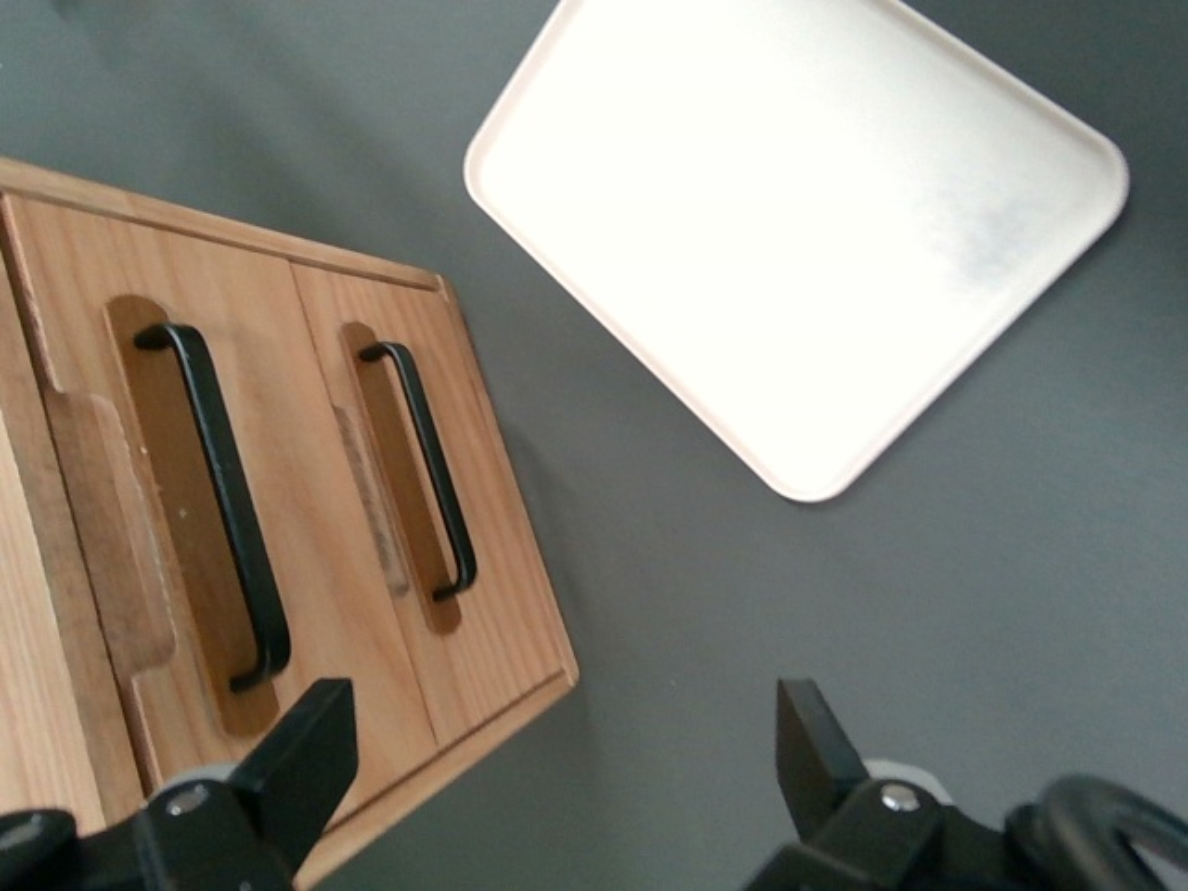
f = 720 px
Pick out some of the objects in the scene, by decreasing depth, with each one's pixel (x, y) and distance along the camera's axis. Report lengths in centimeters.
white plastic tray: [806, 219]; 46.2 cm
wooden drawer cabinet: [242, 468]; 31.6 cm

